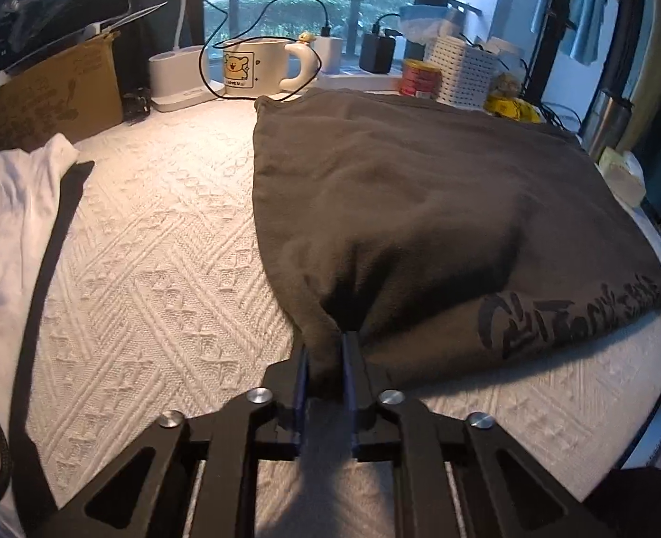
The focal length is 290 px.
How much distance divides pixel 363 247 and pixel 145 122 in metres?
0.318

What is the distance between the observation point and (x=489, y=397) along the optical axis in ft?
0.402

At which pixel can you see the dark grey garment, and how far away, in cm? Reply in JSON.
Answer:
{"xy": [423, 199], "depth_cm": 18.1}

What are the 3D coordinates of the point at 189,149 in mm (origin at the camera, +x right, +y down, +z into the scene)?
(-130, -110, 231)

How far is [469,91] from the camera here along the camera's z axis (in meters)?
0.369

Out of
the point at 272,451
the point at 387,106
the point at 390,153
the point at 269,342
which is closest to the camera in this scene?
the point at 272,451

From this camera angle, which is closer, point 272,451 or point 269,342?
point 272,451

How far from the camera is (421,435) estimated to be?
0.061m

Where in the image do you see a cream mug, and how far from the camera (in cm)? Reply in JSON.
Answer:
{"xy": [257, 69], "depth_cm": 30.8}

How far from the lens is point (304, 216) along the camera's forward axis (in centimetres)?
17.3

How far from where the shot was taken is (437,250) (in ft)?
0.485

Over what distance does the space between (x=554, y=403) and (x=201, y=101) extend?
468 millimetres

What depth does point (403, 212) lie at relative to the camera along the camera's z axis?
168 mm

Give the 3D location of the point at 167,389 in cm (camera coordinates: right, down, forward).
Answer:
(-7.3, 5.4, 10.7)

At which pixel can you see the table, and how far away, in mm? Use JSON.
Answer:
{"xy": [162, 247], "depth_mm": 157}

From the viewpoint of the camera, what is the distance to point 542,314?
0.137 meters

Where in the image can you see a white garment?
(1,218)

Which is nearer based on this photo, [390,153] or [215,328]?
[215,328]

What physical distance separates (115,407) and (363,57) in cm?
51.8

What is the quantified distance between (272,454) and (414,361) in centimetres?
8.0

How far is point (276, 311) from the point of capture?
0.462 feet
